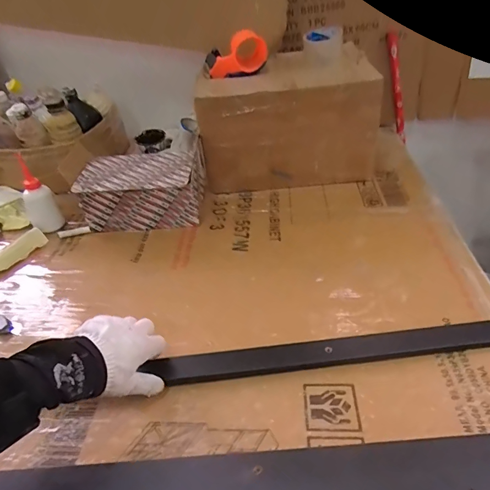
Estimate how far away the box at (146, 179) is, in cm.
82.8
